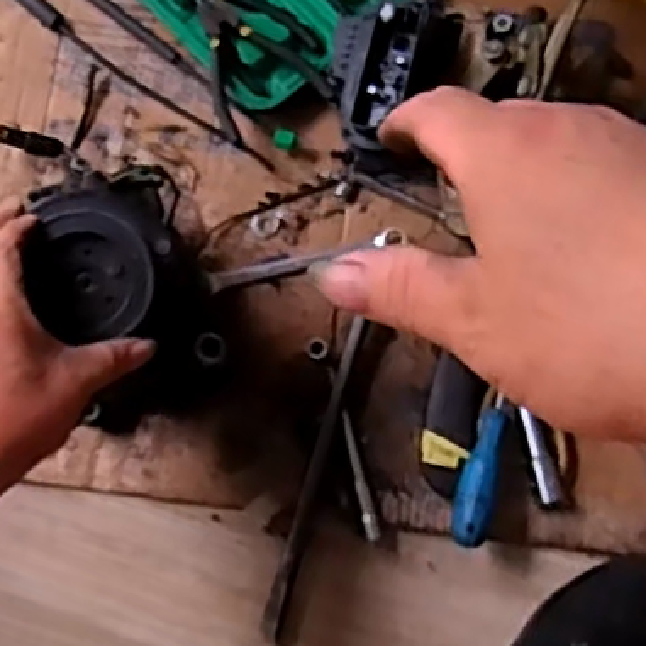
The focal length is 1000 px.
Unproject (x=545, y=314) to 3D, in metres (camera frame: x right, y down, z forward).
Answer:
(0.050, -0.002, 0.230)

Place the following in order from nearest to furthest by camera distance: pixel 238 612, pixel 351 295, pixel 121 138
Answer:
1. pixel 351 295
2. pixel 238 612
3. pixel 121 138

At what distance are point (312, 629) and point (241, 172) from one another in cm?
35.1

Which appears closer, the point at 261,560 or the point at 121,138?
the point at 261,560

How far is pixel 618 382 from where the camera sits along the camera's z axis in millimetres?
223

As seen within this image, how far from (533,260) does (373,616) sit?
55.7cm

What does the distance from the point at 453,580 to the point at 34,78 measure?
0.52 metres

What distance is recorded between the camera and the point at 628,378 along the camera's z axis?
0.22 meters

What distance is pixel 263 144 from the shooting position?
801 mm

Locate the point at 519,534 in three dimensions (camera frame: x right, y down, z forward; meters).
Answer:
(0.141, 0.152, 0.755)

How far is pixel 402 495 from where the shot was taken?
0.76 metres

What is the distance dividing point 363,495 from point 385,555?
0.147 feet

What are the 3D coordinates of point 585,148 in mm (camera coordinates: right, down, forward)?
(63, -42, 242)

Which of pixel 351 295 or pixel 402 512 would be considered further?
pixel 402 512

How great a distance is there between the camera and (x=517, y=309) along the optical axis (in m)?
0.24

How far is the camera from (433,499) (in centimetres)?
75.8

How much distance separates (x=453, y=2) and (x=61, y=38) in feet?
1.11

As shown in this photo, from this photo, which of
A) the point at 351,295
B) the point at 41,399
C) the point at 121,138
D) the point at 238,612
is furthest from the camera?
the point at 121,138

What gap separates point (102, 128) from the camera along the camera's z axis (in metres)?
0.82

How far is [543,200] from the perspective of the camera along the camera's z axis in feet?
0.77

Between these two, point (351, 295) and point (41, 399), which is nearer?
point (351, 295)

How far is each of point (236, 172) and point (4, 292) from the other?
320 mm

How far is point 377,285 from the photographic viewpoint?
28.0 centimetres
